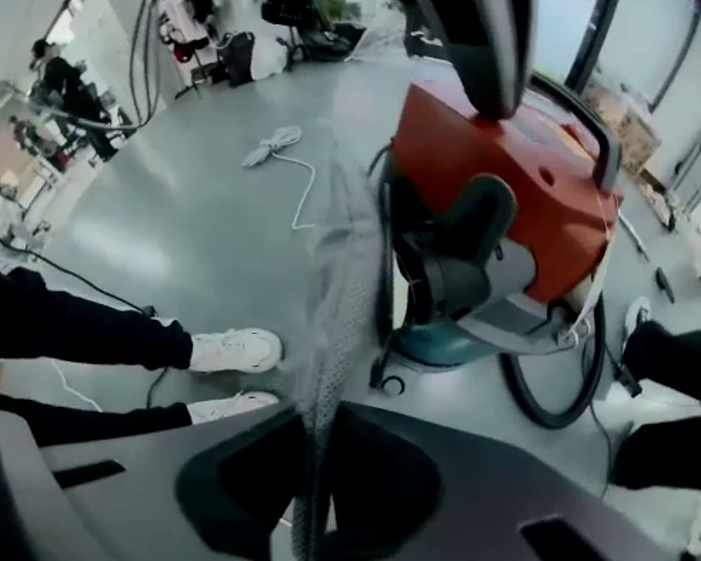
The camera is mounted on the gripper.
Would you say the floor located at (210,211) lies more than 130 cm from where the camera is? -> No.
Would you say the surface at (170,261) lies more than 20 cm from where the camera is? -> Yes.
Would you say the surface at (203,210) lies more than 98 cm from where the camera is? -> No.
Would you say the surface at (303,126) lies more than 200 cm from where the camera is? -> No.
Would you say the surface at (246,169) lies more than 140 cm from where the camera is? -> No.
Would you say the surface at (133,257) lies more than 30 cm from where the camera is? -> Yes.
please estimate depth for the surface at (443,384)
Report lengths in centimetres. Number only. -> 47.1
